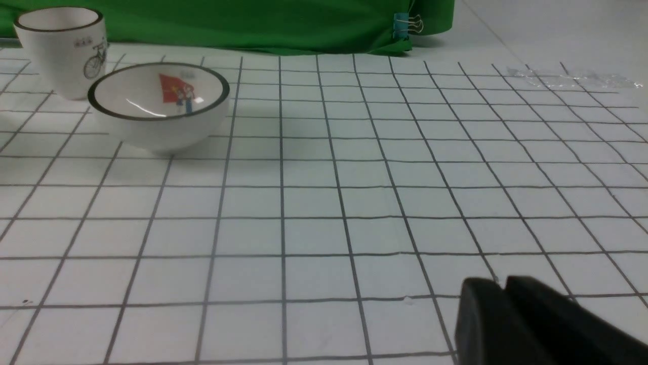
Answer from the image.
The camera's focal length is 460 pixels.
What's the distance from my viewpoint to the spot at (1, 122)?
Approx. 43.0 centimeters.
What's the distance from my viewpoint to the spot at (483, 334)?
Approx. 8.3 centimeters.
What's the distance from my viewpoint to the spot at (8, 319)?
Approx. 26.3 centimeters.
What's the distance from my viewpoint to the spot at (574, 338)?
Approx. 8.2 centimeters.
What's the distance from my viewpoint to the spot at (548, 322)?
Approx. 8.8 centimeters.
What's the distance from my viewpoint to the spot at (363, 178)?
Approx. 40.0 centimeters.
